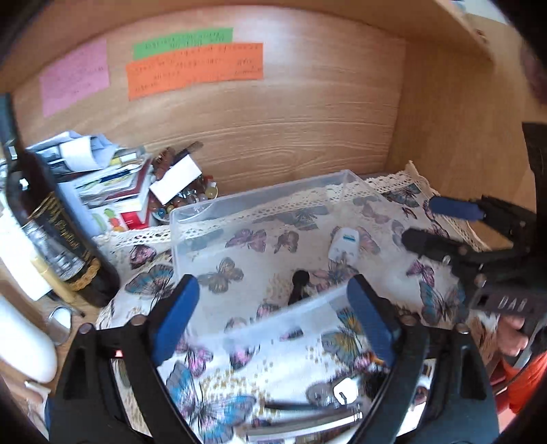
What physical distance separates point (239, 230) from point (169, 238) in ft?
0.337

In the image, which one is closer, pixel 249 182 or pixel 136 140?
pixel 136 140

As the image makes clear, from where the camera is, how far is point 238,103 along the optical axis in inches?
11.44

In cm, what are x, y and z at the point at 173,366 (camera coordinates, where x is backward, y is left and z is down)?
(-15.6, 10.2, 14.8)

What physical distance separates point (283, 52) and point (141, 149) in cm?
27.0

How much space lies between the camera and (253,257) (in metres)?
0.270

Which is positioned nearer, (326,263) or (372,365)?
(372,365)

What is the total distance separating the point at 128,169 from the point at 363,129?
43.5 centimetres

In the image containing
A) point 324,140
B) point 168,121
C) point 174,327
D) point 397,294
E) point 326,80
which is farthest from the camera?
point 324,140

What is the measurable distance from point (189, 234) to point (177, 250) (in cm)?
9.4

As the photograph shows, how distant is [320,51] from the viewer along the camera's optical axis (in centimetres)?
26.2

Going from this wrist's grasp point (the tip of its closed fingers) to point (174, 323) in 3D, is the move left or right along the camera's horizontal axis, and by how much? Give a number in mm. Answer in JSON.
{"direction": "left", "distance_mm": 43}

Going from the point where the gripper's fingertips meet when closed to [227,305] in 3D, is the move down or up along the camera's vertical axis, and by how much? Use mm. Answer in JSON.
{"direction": "down", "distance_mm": 59}

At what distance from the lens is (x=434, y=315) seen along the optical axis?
7.58 inches

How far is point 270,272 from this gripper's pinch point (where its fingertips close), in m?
0.125

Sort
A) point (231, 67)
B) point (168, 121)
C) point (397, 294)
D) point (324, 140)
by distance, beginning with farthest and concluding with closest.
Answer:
point (324, 140)
point (168, 121)
point (231, 67)
point (397, 294)

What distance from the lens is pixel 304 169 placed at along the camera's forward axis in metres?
0.413

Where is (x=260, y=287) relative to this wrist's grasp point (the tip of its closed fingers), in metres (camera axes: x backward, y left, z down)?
(-0.106, 0.016, 0.044)

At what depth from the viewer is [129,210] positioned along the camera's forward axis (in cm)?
22.5

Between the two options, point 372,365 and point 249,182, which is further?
point 249,182

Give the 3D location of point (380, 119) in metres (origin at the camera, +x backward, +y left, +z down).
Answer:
(-0.384, -0.236, -0.225)

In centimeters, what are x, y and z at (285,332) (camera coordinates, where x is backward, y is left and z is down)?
(-19.5, -1.2, 11.6)

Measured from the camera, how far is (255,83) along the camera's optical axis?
0.276 metres

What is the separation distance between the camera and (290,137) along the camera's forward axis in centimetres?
36.0

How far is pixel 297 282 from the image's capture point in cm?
22.6

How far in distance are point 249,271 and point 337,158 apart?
0.308 m

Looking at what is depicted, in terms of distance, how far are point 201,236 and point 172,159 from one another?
0.116m
